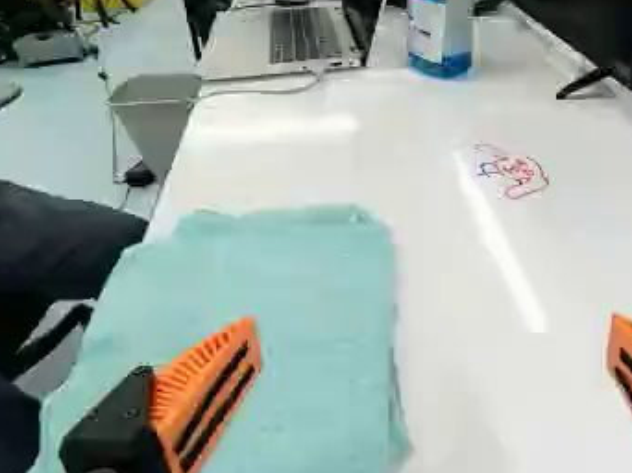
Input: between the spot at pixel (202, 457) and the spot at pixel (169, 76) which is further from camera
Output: spot at pixel (169, 76)
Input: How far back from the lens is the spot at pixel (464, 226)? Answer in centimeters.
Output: 34.4
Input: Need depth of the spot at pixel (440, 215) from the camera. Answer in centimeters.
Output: 35.7
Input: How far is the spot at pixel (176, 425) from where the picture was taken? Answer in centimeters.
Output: 13.8
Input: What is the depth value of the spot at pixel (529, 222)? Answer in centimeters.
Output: 33.4
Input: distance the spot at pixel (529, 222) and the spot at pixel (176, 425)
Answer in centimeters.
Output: 29.6
